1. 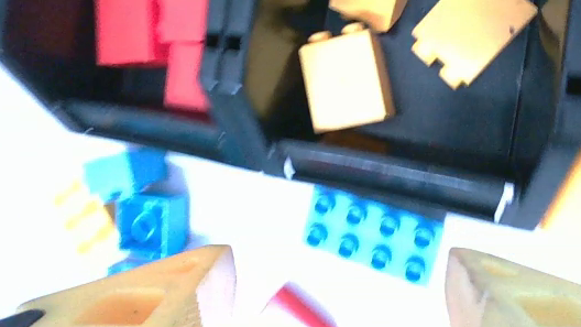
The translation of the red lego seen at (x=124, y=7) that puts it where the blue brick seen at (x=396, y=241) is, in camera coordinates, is 5.4 inches to the right, 4.5 inches down and 1.0 inches back.
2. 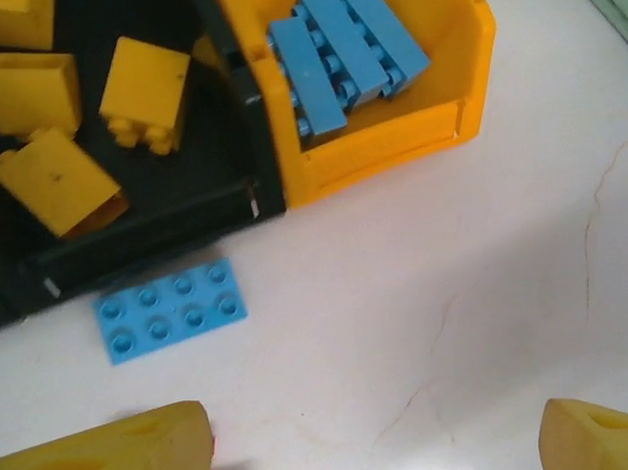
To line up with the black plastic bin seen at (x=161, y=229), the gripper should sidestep left.
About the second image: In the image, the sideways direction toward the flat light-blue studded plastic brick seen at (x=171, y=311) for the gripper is left.
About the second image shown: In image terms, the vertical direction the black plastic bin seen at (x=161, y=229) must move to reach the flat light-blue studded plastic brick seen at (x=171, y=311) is down.
